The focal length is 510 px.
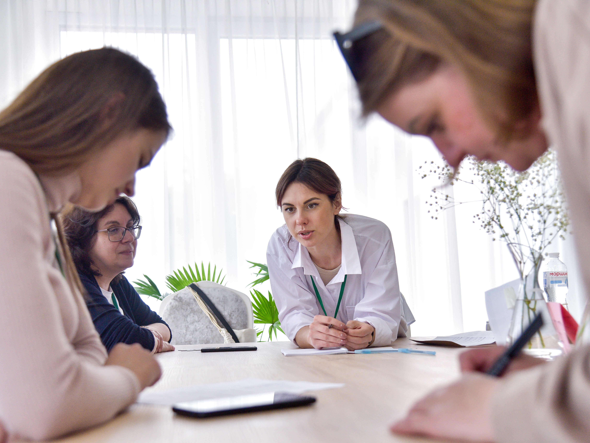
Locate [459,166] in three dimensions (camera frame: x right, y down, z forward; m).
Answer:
(0.28, -0.09, 0.87)

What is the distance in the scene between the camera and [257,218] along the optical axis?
4.37 meters

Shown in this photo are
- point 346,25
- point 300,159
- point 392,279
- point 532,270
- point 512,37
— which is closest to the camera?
point 512,37

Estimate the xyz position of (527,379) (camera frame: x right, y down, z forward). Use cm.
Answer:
(22, 15, 48)

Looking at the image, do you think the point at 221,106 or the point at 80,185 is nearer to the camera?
the point at 80,185

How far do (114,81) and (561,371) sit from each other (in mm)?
820

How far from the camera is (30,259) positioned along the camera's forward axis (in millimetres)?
679

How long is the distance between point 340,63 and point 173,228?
2044 millimetres

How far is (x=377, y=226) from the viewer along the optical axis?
2.50 m

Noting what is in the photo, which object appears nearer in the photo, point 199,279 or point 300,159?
point 300,159

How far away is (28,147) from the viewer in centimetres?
82

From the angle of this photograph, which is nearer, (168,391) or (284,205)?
(168,391)

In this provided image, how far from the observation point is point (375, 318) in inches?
78.2

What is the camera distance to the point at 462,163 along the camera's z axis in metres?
3.72

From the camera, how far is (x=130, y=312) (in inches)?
98.6

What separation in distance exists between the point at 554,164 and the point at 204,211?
2.93 m

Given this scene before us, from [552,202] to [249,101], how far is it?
335 centimetres

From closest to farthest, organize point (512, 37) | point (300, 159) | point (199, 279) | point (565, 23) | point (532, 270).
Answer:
point (565, 23)
point (512, 37)
point (532, 270)
point (300, 159)
point (199, 279)

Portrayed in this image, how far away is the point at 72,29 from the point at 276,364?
156 inches

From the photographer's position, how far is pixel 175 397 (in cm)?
91

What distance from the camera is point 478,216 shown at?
5.24 ft

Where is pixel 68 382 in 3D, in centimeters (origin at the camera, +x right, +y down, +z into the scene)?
(-30, 21, 68)

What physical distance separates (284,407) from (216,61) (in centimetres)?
402
